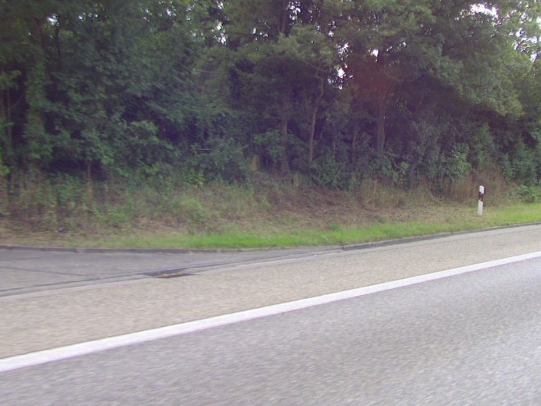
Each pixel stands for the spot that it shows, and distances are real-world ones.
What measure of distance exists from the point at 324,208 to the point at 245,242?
512 cm

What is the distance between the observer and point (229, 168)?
1565 cm

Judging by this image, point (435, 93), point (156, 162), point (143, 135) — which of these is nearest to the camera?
point (143, 135)

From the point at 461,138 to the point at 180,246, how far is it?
17175mm

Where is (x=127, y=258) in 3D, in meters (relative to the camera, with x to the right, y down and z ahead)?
(-2.42, 0.91, 9.32)

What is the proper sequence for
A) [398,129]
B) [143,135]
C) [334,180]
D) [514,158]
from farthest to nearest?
1. [514,158]
2. [398,129]
3. [334,180]
4. [143,135]

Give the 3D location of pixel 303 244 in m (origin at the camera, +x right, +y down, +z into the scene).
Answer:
(0.66, 0.80, 11.49)

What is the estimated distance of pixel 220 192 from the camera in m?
14.1

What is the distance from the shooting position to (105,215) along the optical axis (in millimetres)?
11090

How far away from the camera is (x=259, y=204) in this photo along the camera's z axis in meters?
14.2

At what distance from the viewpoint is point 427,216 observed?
1701cm

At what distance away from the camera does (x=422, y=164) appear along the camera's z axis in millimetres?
21172

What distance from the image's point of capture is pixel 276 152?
16.7 m

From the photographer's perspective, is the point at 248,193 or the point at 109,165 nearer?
the point at 109,165

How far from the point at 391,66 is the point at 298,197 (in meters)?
5.92

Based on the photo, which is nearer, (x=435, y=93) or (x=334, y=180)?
(x=334, y=180)

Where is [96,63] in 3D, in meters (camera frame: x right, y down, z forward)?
(-3.59, -2.77, 11.25)

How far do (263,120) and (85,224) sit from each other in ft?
24.2

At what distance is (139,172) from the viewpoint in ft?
44.0

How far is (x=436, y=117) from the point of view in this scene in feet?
74.6

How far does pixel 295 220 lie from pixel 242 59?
518 centimetres

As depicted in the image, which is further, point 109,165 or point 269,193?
point 269,193

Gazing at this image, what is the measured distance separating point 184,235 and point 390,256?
162 inches
